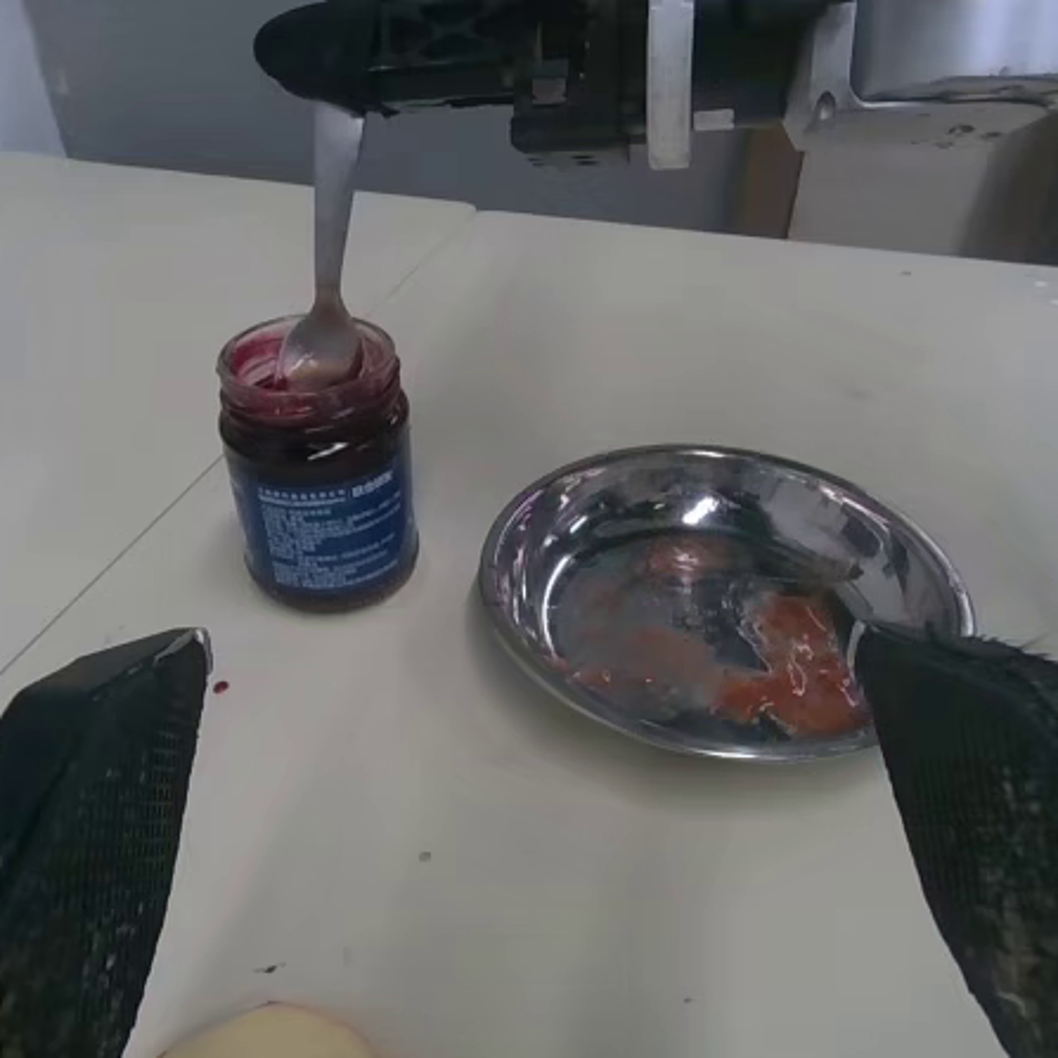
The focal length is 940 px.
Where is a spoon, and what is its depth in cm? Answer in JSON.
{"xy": [323, 349], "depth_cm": 27.4}
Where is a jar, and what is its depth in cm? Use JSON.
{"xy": [318, 460], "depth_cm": 26.9}
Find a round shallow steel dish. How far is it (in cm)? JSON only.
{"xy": [628, 566], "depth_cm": 31.0}
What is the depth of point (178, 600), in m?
0.310
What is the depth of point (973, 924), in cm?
7.8
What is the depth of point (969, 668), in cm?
7.9
